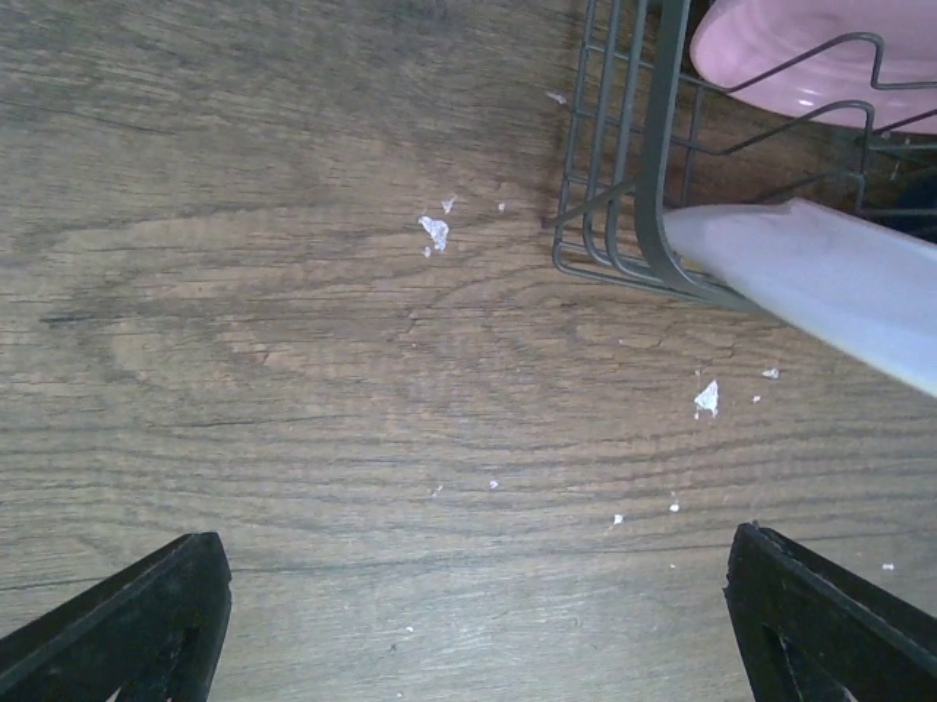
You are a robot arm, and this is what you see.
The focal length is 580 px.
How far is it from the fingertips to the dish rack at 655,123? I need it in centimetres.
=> 12.4 cm
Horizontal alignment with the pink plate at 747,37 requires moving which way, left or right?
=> right
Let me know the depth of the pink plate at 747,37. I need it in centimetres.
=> 23.1 cm
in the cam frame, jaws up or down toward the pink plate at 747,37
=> up
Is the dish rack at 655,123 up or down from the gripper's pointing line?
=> up
